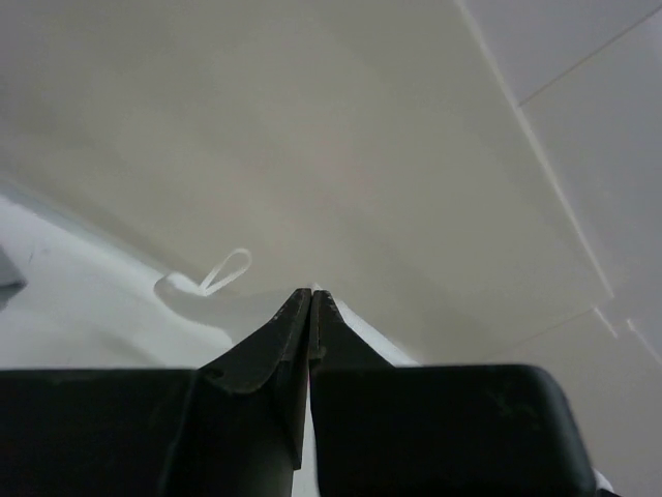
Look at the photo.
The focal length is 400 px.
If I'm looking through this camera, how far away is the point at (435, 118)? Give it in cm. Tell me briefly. In camera coordinates, the point at (435, 118) has a depth of 51.1 cm.
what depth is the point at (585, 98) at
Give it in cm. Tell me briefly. The depth of the point at (585, 98) is 53.2 cm.
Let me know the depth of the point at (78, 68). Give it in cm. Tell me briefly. From the lens, the point at (78, 68) is about 43.7 cm away.
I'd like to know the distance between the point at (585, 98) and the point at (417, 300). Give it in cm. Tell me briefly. As the crow flies, the point at (585, 98) to the point at (417, 300) is 41.2 cm.
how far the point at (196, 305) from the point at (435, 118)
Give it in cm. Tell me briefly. Measured in 3D, the distance from the point at (196, 305) to the point at (435, 118) is 44.9 cm.
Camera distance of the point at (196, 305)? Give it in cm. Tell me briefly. The z-distance from the camera to the point at (196, 305) is 64.1 cm.
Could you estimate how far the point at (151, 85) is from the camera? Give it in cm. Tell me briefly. The camera sees the point at (151, 85) at a depth of 45.4 cm.
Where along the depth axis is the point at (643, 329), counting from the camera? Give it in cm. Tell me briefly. The range from the camera to the point at (643, 329) is 90.9 cm.
